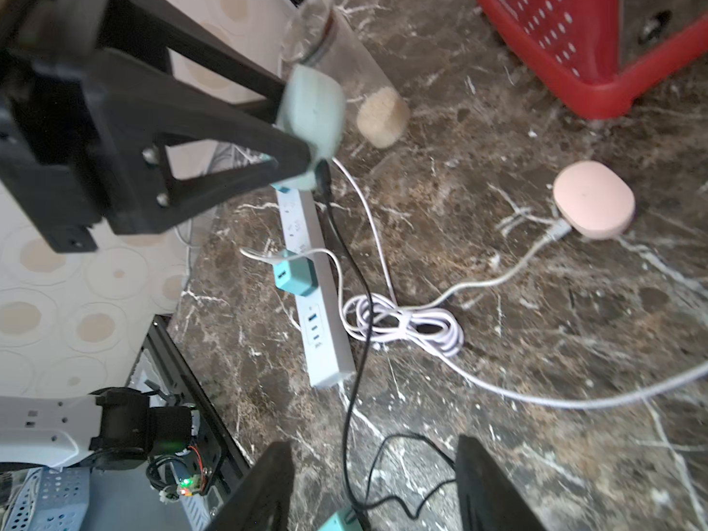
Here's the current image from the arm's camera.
What depth does the camera see the spot at [707, 13] at (cm)? Answer: The spot at [707, 13] sits about 20.4 centimetres away.
Which of these two is further from the camera: the spot at [133, 12], the spot at [530, 193]? Answer: That would be the spot at [530, 193].
dist the spot at [530, 193] to the spot at [523, 369] (cm)? Answer: ~14.6 centimetres
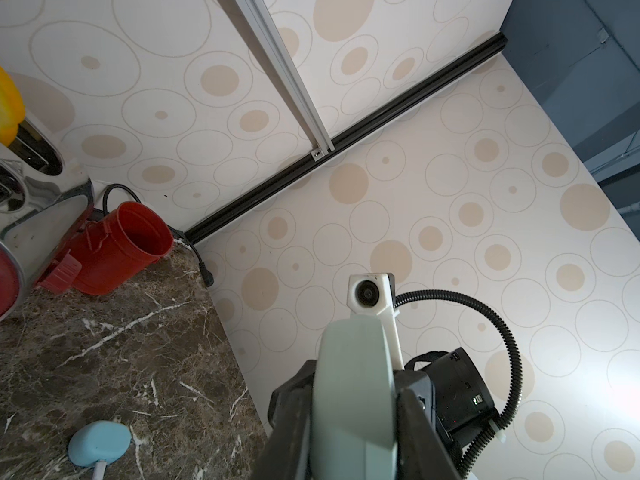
What depth does the camera see the spot at [342, 213] at (cm)? Answer: The spot at [342, 213] sits about 75.5 centimetres away.
Which of these two is further from the camera: the spot at [572, 244], the spot at [324, 377]? Answer: That would be the spot at [572, 244].
dist the spot at [342, 213] to the spot at [572, 244] (cm)? Answer: ~54.1 centimetres
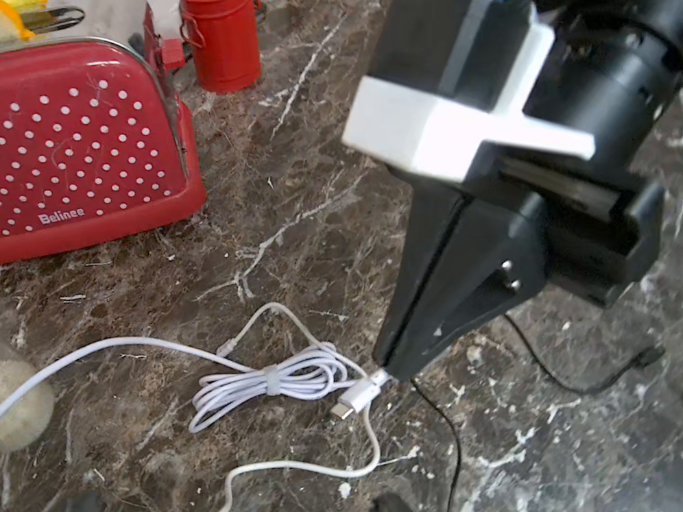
What depth does the camera see the spot at [420, 160] at (cm)? Answer: The spot at [420, 160] sits about 14.0 centimetres away.
Which of these two is further from the camera: the spot at [197, 404], the spot at [308, 183]? Answer: That would be the spot at [308, 183].
dist the spot at [88, 25] to the spot at [279, 430] (cm)? Answer: ~33.8 centimetres
